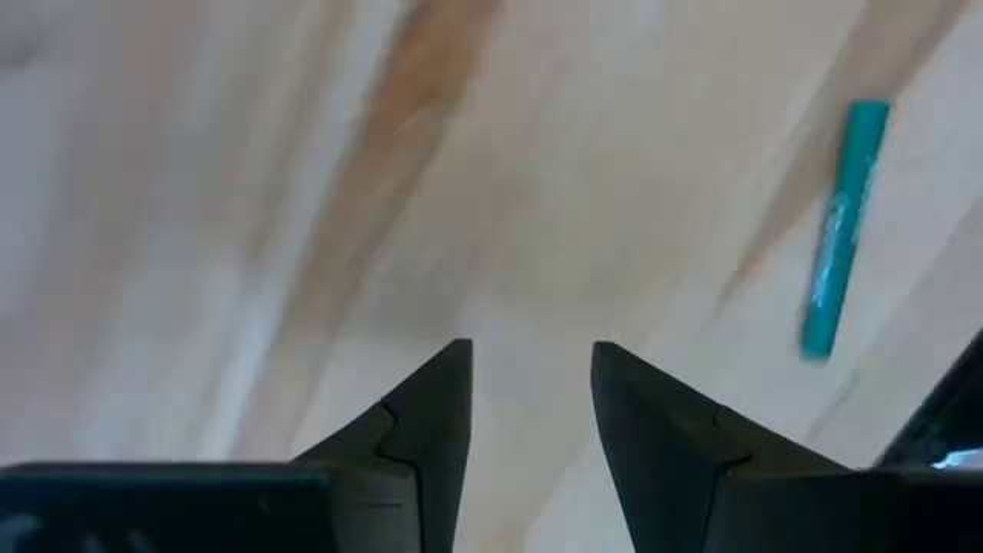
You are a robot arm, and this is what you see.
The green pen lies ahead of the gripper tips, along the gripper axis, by 35mm.
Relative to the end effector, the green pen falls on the right.
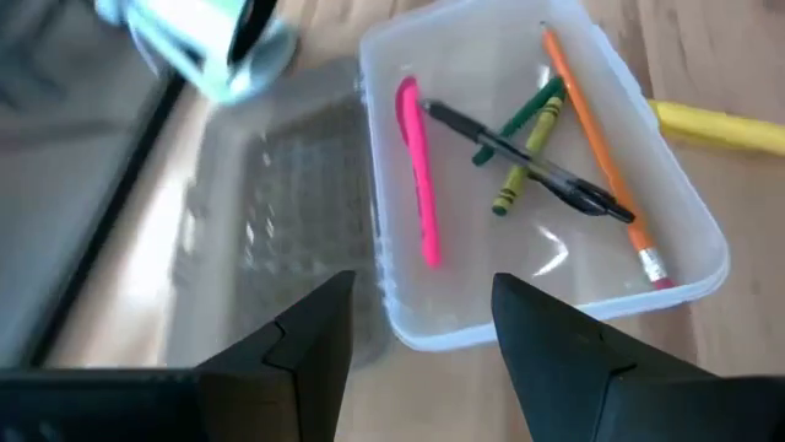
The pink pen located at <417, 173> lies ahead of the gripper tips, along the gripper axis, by 136mm.
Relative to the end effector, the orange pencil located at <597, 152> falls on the right.
